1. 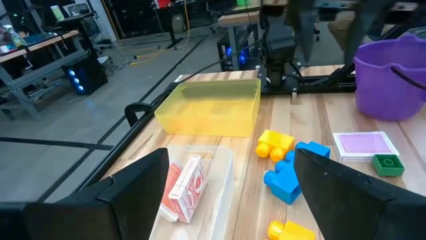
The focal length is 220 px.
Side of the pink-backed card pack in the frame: right.
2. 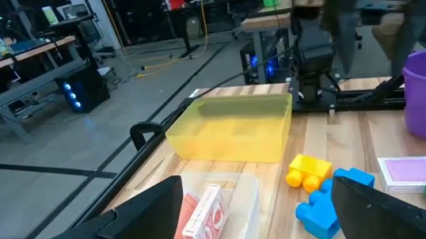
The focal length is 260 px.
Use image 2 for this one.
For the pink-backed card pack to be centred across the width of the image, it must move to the left.
